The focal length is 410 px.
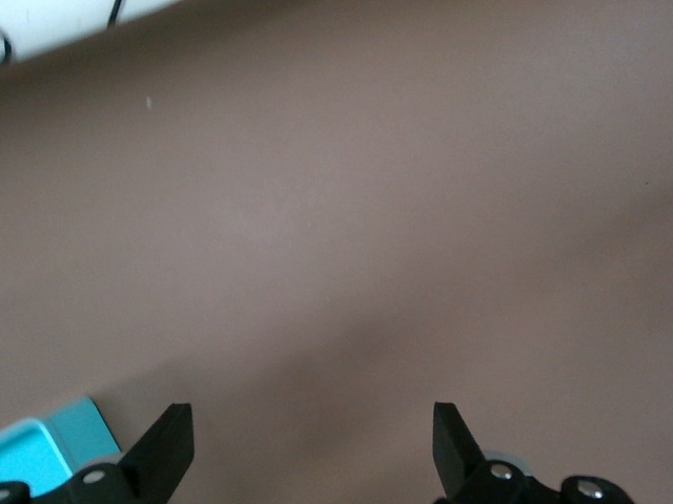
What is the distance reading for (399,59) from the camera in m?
0.51

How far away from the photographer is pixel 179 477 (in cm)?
13.6

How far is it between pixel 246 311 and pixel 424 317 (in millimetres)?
218

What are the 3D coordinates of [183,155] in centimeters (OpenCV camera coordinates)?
(-18.2, -11.8, 47.4)

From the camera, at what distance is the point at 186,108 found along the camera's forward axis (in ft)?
1.55

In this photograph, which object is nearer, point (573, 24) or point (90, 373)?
point (90, 373)

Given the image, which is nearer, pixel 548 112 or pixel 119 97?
pixel 119 97

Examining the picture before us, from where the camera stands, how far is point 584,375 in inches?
21.23

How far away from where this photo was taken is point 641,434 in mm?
550

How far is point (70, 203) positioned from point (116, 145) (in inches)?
3.26

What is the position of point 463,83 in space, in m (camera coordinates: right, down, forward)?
(0.158, -0.222, 0.518)

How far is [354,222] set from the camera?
50.0 centimetres

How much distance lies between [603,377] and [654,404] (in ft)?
0.28

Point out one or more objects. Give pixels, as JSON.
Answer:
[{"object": "bin", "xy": [47, 453]}]

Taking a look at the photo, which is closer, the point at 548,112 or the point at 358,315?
the point at 358,315

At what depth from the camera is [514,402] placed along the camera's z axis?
0.53m

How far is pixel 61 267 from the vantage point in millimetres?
457

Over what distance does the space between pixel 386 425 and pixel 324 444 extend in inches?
3.14
